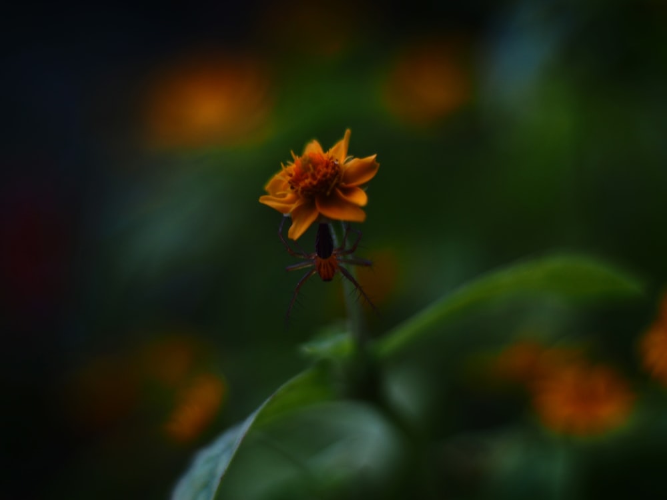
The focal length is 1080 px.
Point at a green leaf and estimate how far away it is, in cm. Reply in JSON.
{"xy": [513, 285], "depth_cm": 23.2}
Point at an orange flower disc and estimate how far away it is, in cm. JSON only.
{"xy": [321, 186], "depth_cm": 21.1}
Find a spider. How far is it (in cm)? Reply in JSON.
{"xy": [326, 260], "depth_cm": 20.9}
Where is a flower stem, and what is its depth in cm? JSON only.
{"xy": [351, 301], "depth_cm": 22.9}
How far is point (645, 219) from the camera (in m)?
0.34
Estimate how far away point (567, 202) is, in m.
0.35
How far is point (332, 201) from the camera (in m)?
0.21
